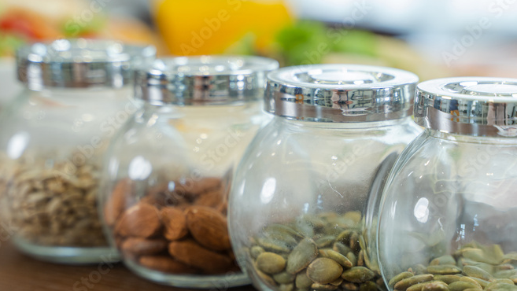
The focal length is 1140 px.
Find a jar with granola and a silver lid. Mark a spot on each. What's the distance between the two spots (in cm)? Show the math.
Jar with granola: pixel (60, 146), depth ≈ 48.7 cm
Silver lid: pixel (497, 106), depth ≈ 38.2 cm
Difference across the image ≈ 16.6 cm
Depth difference = 48.7 - 38.2 = 10.5 cm
Straight-line distance = sqrt(difference across the image^2 + depth difference^2) = sqrt(16.6^2 + 10.5^2) = 19.6 cm
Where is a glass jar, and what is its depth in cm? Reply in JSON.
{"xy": [495, 211], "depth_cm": 38.7}
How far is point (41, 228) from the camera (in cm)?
48.3
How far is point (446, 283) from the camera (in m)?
0.40
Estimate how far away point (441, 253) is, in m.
0.40
